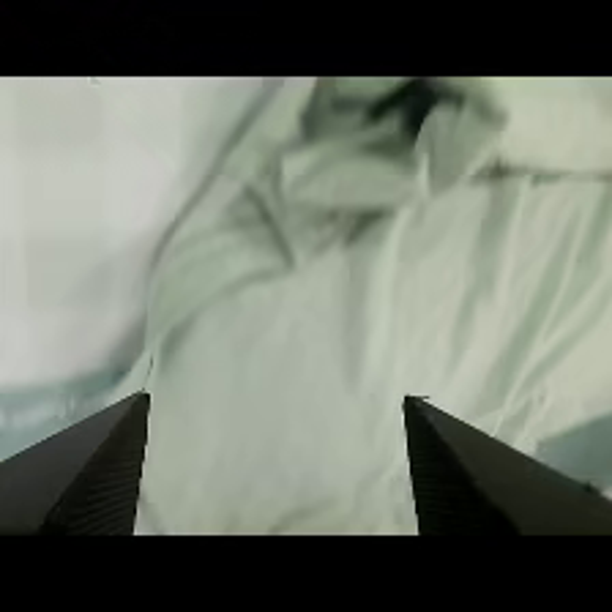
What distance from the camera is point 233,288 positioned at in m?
0.370

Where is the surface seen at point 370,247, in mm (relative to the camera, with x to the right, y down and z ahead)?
(55, -45, 420)

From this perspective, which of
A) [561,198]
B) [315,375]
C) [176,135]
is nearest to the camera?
[176,135]

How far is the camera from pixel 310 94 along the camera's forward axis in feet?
1.188

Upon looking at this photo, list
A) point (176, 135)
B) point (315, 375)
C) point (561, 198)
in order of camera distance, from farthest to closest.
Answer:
point (561, 198)
point (315, 375)
point (176, 135)

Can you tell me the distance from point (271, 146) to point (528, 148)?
22.6 centimetres

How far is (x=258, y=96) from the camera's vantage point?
345 millimetres

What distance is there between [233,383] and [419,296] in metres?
0.153

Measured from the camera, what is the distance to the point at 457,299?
485 mm

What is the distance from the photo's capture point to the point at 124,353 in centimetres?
34.3

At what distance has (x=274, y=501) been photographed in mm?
438

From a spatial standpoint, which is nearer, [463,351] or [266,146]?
[266,146]

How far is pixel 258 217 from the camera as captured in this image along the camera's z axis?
1.201ft

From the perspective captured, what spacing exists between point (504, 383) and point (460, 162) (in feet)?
0.682

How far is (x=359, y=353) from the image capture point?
0.443 metres

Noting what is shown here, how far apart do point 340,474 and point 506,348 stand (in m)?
0.182

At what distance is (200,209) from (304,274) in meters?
0.083

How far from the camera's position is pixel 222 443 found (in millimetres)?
398

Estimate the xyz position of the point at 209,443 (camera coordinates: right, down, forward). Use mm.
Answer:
(-45, 76, 392)

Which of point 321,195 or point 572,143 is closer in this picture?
point 321,195

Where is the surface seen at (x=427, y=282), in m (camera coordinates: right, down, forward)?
(0.100, -0.024, 0.461)

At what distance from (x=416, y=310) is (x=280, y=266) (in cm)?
12.7

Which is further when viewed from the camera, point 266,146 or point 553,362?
point 553,362
